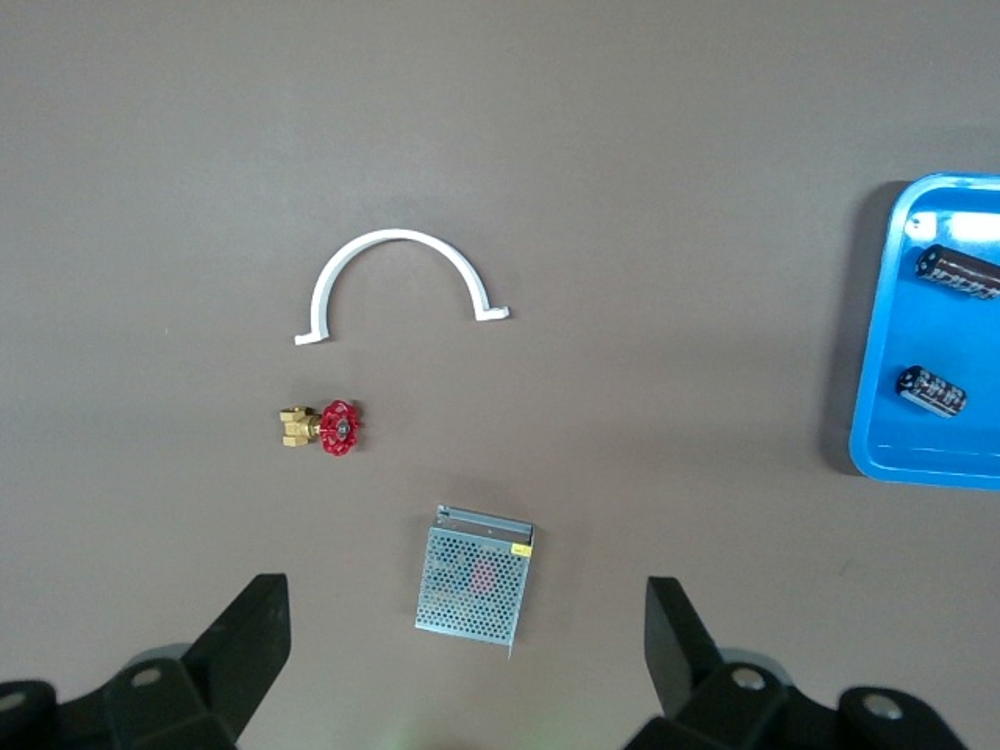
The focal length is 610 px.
> Which way is the white half-round clamp from the hand, and how far along each of the hand's axes (centimetres)? Roughly is fine.
Left by 10 centimetres, up by 16 centimetres, forward by 40 centimetres
> The red valve: how far in front of the fingers, along the direction the hand points (centimetres)? Roughly is fine.
About 40 centimetres
> How much left-right adjustment before the fingers are lined up with the red valve (centimetres)? Roughly is fine.
Left by 14 centimetres
